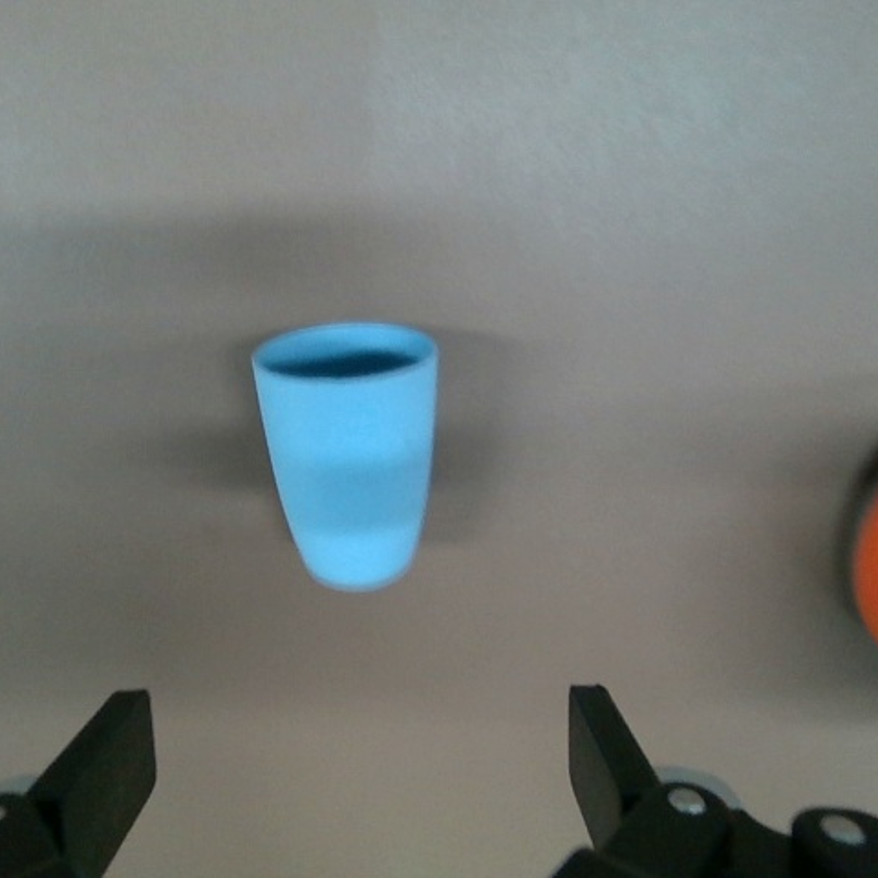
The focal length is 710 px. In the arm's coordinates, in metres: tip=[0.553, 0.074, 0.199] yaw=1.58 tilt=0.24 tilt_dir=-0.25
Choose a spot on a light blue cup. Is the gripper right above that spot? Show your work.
Light blue cup: pixel (344, 388)
Spot straight below the gripper: (400, 468)
Offset right in the image: about -0.021 m
Offset up in the image: about 0.037 m
Image right, in the arm's axes = (cos(yaw), sin(yaw)) = (cos(1.58), sin(1.58)) = (-0.009, 1.000)
Image up, in the arm's axes = (-sin(yaw), cos(yaw)) = (-1.000, -0.009)
Move = offset right * image right + offset up * image up = -0.021 * (-0.009, 1.000) + 0.037 * (-1.000, -0.009) = (-0.037, -0.021) m
Goal = tip + move = (0.553, 0.074) + (-0.037, -0.021) = (0.516, 0.053) m
Distance to move = sqrt((-0.037)^2 + (-0.021)^2) = 0.043 m
Lined up (within 0.02 m)? 0.043 >= 0.02, so no
